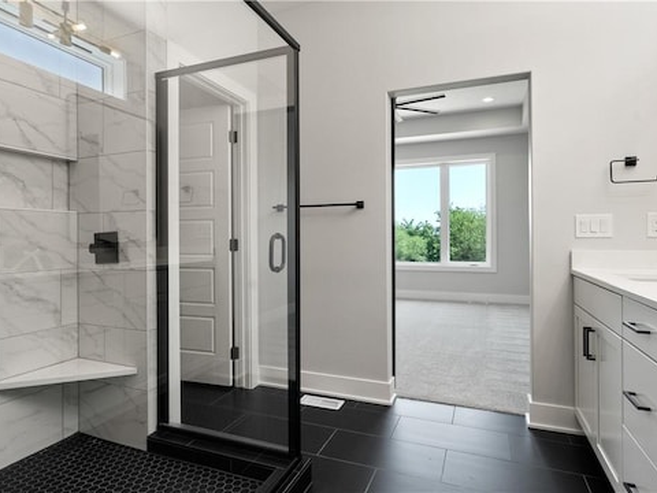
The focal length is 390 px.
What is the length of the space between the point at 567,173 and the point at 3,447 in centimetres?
305

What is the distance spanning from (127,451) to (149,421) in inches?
6.4

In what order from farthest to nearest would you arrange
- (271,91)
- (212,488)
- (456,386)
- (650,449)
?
(456,386) > (271,91) > (212,488) > (650,449)

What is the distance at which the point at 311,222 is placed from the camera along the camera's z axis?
8.92 ft

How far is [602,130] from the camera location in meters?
2.12

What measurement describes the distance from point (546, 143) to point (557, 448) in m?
1.61

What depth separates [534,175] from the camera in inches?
87.6

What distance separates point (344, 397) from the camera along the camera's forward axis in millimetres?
2618

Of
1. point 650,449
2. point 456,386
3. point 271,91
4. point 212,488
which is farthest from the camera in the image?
point 456,386

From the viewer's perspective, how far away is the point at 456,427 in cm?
220

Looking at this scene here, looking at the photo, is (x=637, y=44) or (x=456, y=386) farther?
(x=456, y=386)

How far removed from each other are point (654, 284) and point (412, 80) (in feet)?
5.55

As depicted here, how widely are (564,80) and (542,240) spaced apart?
89 cm

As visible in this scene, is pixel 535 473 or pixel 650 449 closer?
pixel 650 449

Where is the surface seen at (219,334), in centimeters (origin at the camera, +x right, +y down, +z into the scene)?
(-55, 44, 195)

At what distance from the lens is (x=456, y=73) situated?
238cm

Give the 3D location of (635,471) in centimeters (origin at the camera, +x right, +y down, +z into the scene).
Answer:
(99, 72, 128)

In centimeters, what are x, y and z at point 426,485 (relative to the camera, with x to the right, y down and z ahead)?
(42, 103, 169)

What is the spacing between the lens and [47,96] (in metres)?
1.80

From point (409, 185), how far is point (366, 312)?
4.57 metres

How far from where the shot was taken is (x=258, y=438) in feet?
5.99

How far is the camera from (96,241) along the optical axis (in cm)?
186
